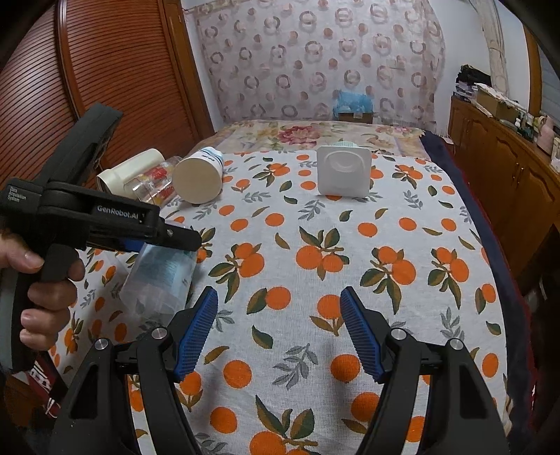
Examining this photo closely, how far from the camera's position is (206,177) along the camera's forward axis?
0.266 metres

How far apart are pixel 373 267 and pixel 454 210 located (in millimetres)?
154

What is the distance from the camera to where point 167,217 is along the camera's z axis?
286mm

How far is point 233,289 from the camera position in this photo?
185 millimetres

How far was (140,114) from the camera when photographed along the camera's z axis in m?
0.815

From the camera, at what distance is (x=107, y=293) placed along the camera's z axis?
20.0 cm

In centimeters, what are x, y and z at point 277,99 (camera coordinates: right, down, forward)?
(-1.3, -134.4, 181.9)

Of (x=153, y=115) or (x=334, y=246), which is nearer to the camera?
(x=334, y=246)

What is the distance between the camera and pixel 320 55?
1393 millimetres

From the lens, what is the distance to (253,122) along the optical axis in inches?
53.64

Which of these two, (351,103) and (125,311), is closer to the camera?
(125,311)

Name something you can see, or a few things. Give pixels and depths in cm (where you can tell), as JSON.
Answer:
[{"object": "floral sheet", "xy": [300, 135], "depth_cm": 112.8}, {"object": "patterned curtain", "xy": [314, 53], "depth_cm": 138.3}, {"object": "white tub", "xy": [343, 175], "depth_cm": 23.6}, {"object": "louvred wooden door", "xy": [115, 81]}, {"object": "wooden cabinet", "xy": [500, 168]}, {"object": "orange-print cloth", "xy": [314, 245], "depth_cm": 20.6}]

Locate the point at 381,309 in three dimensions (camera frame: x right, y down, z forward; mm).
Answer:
(80, 58, 149)

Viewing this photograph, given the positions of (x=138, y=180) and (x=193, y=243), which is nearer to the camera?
(x=193, y=243)

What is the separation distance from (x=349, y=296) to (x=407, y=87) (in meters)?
2.115

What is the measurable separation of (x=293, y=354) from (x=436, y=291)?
0.132 metres

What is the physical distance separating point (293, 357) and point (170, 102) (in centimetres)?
139.4

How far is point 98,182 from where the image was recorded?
29.0 cm
